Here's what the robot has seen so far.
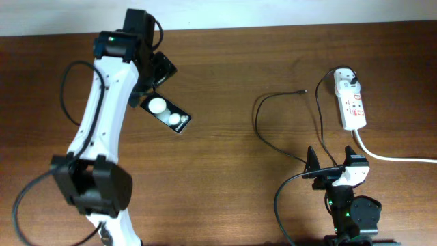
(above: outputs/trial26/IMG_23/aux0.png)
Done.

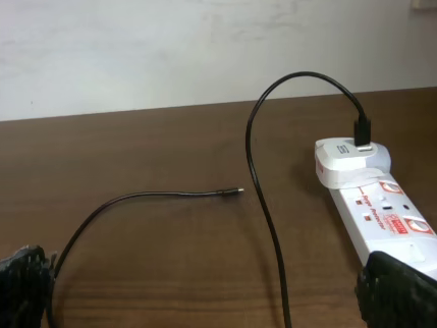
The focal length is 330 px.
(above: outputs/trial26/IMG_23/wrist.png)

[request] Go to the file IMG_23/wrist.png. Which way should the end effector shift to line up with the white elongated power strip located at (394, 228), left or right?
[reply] Right.
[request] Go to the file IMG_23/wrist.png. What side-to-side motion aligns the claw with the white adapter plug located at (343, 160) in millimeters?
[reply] Right by 132mm.
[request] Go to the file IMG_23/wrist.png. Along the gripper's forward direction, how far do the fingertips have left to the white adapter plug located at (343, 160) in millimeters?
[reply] 219mm.
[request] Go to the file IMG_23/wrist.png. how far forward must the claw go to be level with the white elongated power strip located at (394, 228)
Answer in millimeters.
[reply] 157mm.
